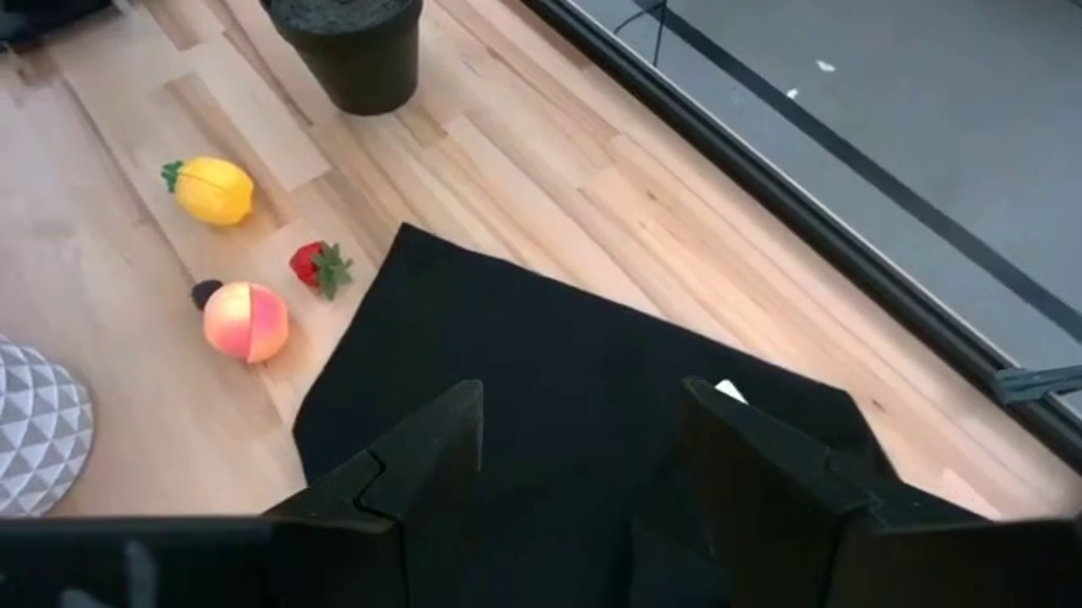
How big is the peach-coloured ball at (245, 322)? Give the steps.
Actual span ≈ 5.1 cm
Endpoints: (245, 282), (245, 360)
Span in the image = 360 - 282 = 78 px
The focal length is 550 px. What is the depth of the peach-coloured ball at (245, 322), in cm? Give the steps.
Distance from the camera = focal length * actual span / span in the image = 550 * 5.1 / 78 = 36.0 cm
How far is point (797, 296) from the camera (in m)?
0.415
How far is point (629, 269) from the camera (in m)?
0.421
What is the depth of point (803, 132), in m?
1.604
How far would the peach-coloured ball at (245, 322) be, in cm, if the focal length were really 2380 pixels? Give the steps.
Distance from the camera = focal length * actual span / span in the image = 2380 * 5.1 / 78 = 155.6 cm
